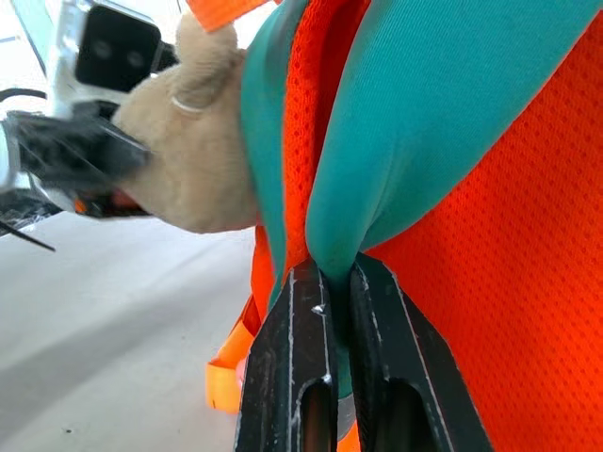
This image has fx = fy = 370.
The distance between the lens and pixel [551, 72] is 7.2 cm.
The depth of pixel [154, 310] is 37.4 cm.
The distance between the camera and pixel [378, 149] comes out to 7.4 cm.
Between pixel [203, 225] and pixel [403, 88], the one that lies farther from the camera is pixel [203, 225].
The vector from pixel [485, 148] to pixel [551, 72] has a length of 1.8 cm.
Along the camera's viewing axis, pixel [485, 148] is 8.0 cm out.
distance from pixel [154, 310] to pixel [378, 149] is roughly 35.5 cm
The camera sees pixel [494, 87] at a depth of 7.3 cm.
